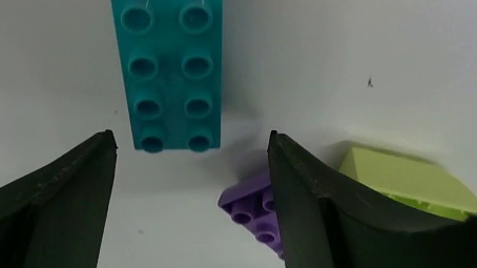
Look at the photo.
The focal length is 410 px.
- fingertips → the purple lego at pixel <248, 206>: 4.0cm
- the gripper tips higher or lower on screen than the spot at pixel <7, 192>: Higher
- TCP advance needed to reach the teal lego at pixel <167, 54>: 0.5cm
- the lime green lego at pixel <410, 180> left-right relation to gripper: Right
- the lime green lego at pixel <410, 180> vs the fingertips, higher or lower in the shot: Lower
